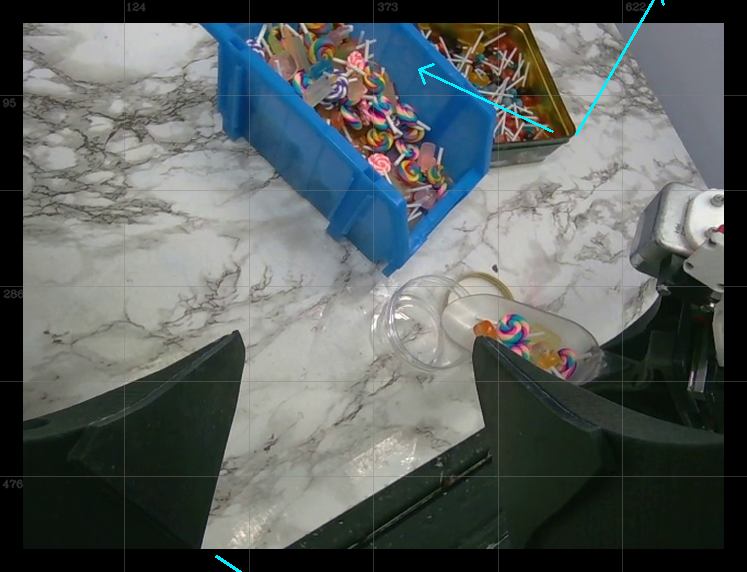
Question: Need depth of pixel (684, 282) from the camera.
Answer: 7.3 inches

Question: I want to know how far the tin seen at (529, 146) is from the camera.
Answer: 18.9 inches

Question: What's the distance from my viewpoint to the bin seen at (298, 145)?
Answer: 13.7 inches

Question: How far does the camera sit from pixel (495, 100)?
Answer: 20.5 inches

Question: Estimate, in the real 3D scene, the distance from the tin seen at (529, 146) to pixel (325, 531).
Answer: 17.2 inches

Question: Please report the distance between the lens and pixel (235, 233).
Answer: 15.1 inches

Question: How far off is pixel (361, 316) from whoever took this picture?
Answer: 15.8 inches

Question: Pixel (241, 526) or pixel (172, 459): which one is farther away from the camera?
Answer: pixel (241, 526)

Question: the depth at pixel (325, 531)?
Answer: 13.5 inches

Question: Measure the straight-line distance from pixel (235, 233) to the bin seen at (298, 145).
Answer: 3.8 inches

